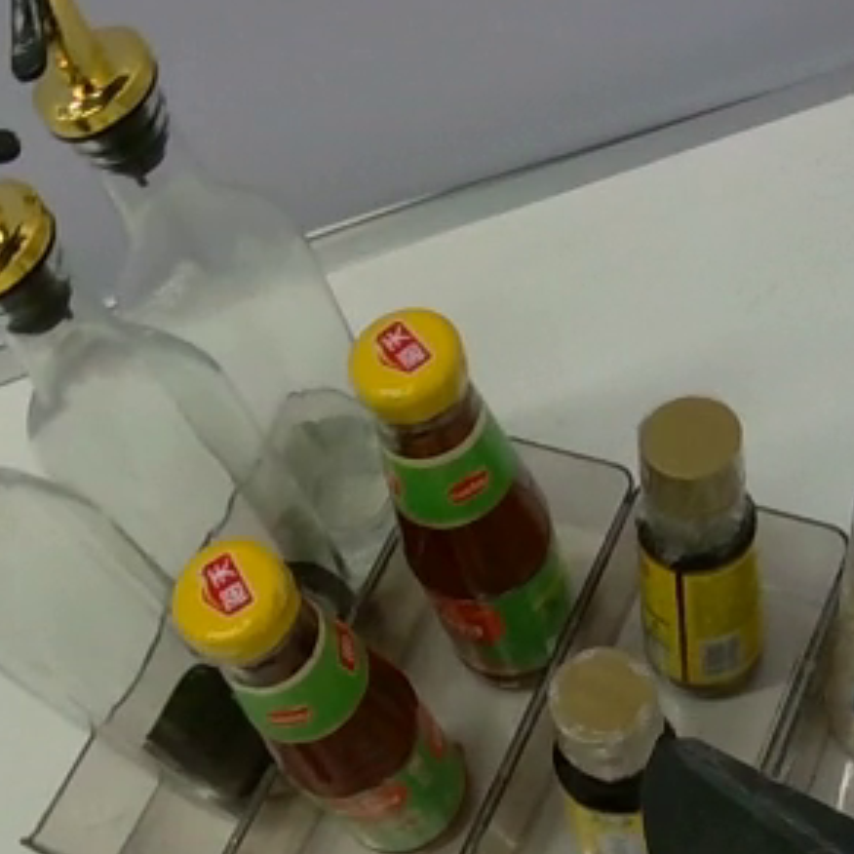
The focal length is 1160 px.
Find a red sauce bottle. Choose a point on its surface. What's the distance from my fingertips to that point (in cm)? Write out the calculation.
Where the fingertips would meet: pixel (291, 757), depth ≈ 14.9 cm
Red sauce bottle: pixel (466, 498), depth ≈ 35.4 cm
Ahead = object depth - fingertip depth = 35.4 - 14.9 = 20.5 cm
Right of the fingertips ≈ 5.4 cm
Down from the fingertips ≈ -5.0 cm
Straight-line distance = sqrt(ahead^2 + right^2 + down^2) = sqrt(20.5^2 + 5.4^2 + (-5.0)^2) = 21.8 cm
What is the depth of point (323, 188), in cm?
60.7
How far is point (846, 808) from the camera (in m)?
0.41
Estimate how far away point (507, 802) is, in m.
0.44
